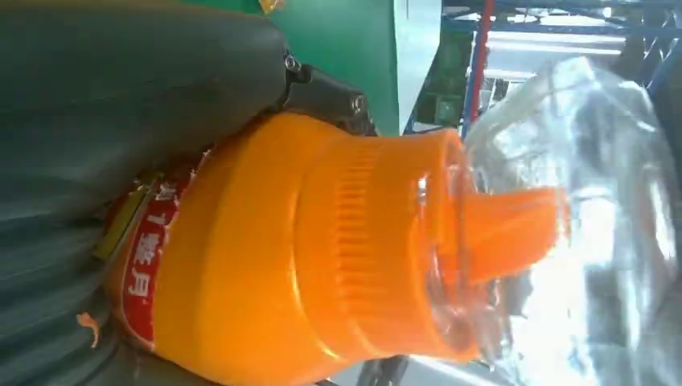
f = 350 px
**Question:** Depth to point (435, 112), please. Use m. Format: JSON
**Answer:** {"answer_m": 2.72}

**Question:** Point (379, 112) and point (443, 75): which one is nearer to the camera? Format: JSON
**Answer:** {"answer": "point (379, 112)"}

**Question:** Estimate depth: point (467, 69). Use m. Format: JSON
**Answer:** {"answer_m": 2.51}

